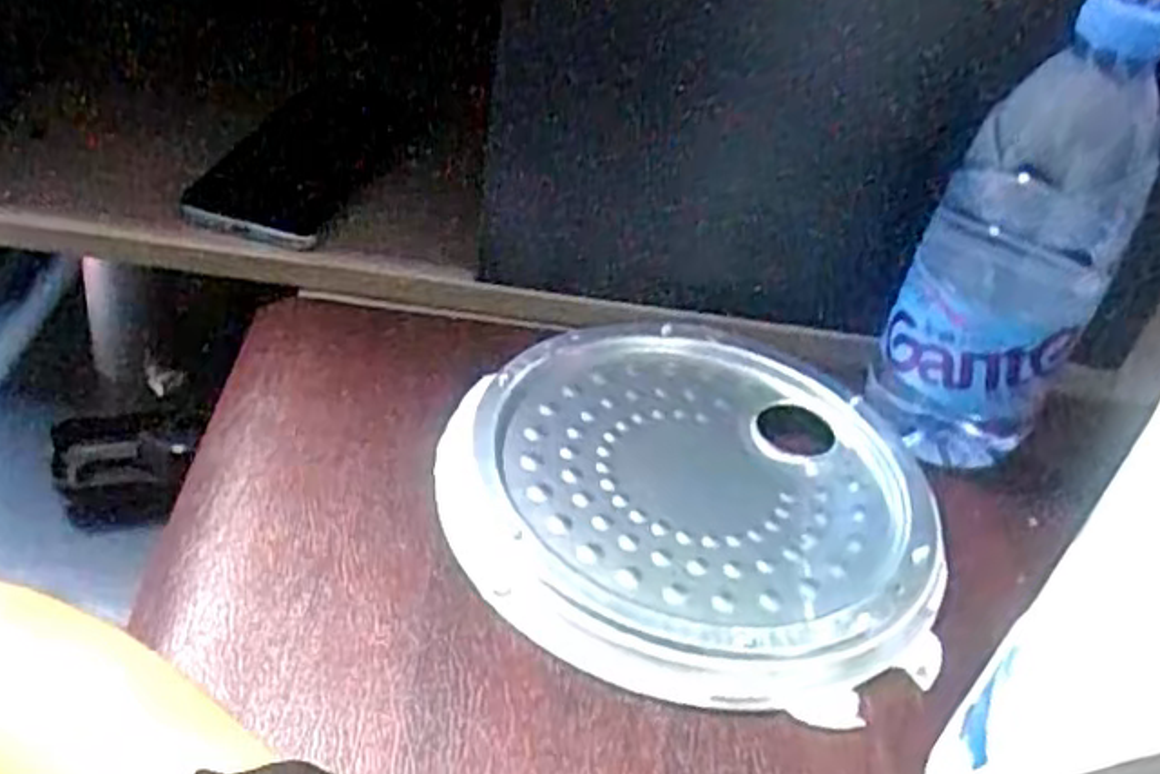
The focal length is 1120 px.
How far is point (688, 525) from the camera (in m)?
0.445
